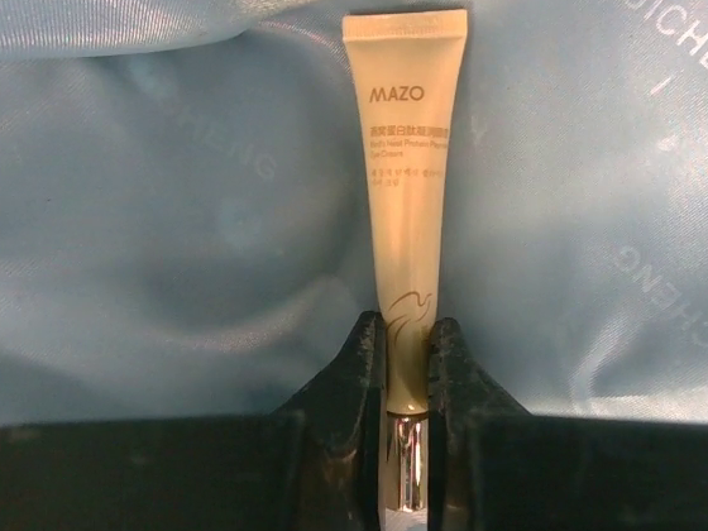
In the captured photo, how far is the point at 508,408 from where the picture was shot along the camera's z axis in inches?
3.11

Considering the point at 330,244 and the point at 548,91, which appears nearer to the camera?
the point at 548,91

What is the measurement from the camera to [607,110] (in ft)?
0.392

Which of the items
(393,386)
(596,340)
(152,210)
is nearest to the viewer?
(393,386)

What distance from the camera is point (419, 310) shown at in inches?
5.11

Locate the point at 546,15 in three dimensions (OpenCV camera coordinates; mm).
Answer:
(43, -55, 116)

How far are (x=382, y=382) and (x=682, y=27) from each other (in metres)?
0.095

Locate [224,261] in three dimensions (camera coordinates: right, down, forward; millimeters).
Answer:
(-28, -1, 124)

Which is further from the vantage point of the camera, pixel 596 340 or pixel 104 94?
pixel 596 340

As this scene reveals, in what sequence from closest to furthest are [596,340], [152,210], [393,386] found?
1. [393,386]
2. [152,210]
3. [596,340]

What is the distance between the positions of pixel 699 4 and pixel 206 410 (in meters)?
0.133

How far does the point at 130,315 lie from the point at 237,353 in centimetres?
2.5

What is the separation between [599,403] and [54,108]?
0.135 m

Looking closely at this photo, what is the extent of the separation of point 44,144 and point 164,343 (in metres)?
0.042

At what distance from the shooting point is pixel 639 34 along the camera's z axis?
110 millimetres

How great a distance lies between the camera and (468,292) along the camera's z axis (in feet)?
0.490

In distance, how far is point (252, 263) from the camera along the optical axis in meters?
0.129

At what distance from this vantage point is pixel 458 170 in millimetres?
141

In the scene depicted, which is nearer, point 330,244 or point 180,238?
point 180,238

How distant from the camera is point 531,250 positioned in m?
0.139

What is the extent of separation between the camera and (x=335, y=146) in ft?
0.471

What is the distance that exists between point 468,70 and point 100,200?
0.279ft

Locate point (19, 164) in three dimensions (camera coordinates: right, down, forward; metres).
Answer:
(-0.055, -0.017, 0.096)
